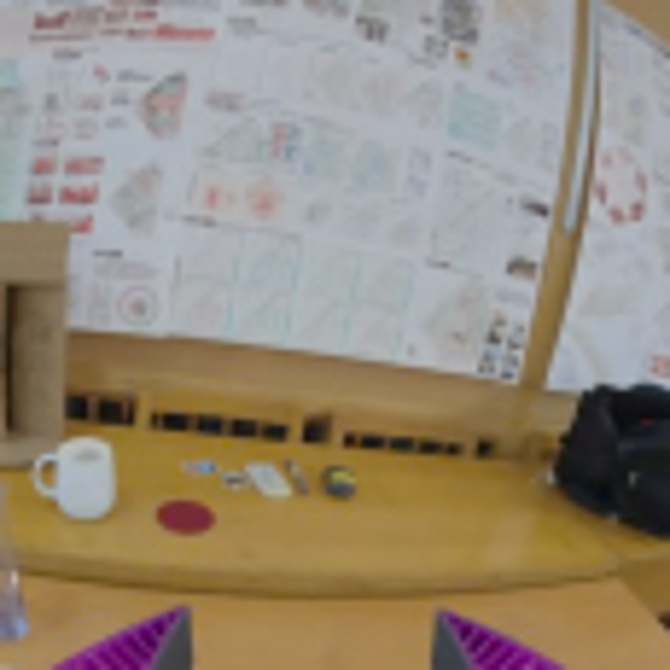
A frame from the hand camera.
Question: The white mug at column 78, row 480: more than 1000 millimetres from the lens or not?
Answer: No

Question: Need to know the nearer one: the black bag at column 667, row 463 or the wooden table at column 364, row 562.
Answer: The closer one is the wooden table.

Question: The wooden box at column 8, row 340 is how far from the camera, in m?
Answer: The depth is 0.789 metres.

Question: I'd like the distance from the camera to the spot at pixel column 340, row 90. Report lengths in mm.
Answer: That's 981 millimetres.

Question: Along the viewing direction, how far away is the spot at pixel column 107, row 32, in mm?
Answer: Looks like 843 millimetres.

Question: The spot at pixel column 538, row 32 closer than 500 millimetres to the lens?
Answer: No

